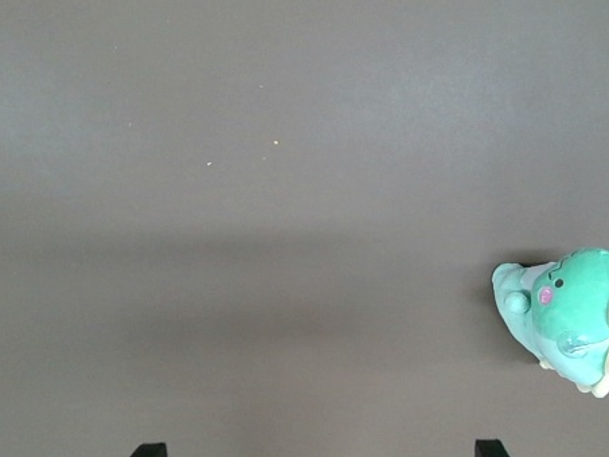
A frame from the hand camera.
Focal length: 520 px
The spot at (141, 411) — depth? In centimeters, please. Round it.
67 cm.

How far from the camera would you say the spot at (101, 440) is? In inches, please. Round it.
27 in.

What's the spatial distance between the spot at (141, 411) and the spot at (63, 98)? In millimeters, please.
386 mm.

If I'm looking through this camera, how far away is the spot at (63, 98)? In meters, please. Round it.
0.62 m.

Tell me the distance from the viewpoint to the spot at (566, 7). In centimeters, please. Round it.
54 cm.

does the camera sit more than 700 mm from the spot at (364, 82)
No.

